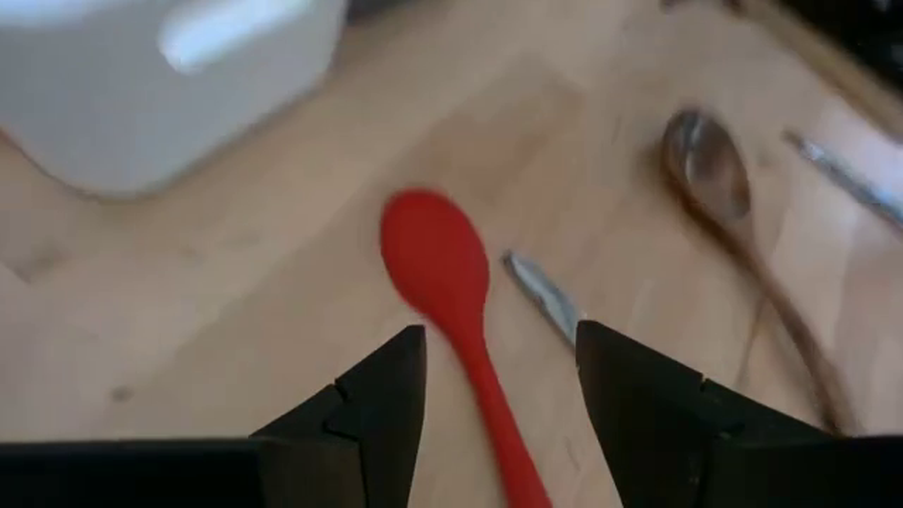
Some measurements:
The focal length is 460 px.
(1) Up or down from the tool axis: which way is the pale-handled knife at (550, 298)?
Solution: down
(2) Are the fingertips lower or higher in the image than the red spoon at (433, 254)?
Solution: lower
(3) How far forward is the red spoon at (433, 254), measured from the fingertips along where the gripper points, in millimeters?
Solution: 82
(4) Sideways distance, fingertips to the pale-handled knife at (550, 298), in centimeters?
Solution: 3.2 right
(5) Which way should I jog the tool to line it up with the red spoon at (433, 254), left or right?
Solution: left
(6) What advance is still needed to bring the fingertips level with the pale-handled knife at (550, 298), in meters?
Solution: 0.088
